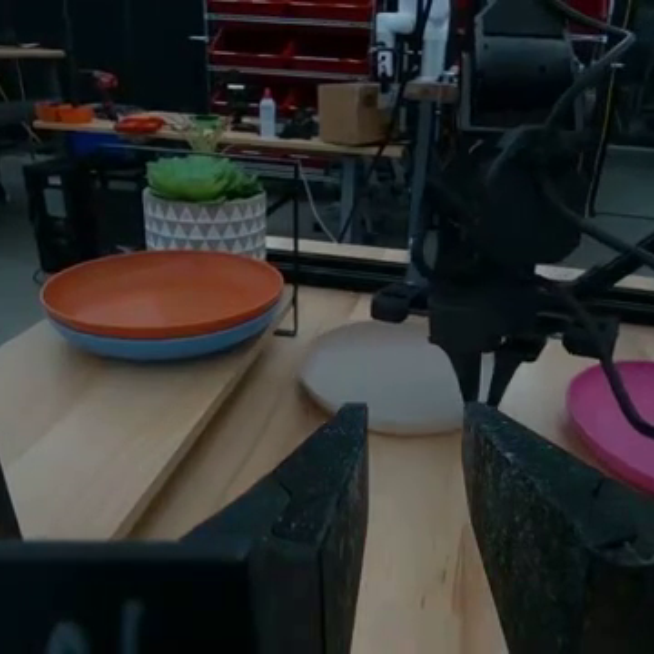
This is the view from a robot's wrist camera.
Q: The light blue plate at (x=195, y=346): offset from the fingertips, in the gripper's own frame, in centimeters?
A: 14.5 centimetres to the left, 10.7 centimetres down, 32.0 centimetres forward
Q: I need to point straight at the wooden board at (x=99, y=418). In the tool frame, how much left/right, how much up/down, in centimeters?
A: 19.1 centimetres to the left, 13.1 centimetres down
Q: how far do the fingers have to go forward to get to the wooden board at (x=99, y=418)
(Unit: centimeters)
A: 24.7 centimetres
